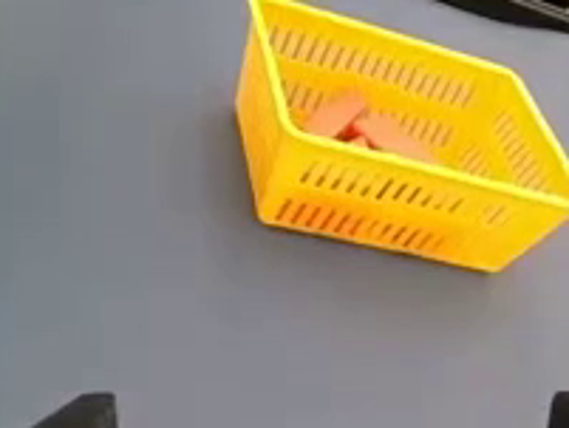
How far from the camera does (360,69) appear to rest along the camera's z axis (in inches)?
18.03

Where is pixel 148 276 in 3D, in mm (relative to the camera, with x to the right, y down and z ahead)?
(-51, 24, 341)

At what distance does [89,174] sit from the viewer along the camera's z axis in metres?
0.37

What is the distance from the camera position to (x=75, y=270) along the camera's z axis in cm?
32.7

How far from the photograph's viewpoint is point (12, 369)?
284 millimetres

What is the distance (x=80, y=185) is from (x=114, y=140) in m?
0.04

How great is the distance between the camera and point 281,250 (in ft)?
1.26

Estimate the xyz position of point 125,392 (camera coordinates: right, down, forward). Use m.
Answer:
(-0.052, 0.059, 0.296)

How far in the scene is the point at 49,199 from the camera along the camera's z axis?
350 millimetres

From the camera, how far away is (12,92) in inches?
15.38

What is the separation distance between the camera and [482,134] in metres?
0.48

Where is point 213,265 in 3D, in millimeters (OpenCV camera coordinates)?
(-28, 20, 361)

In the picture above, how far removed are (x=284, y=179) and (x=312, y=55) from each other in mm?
99

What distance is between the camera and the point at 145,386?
30.1 centimetres

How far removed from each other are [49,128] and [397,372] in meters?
0.17

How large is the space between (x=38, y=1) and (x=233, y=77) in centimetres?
10.3
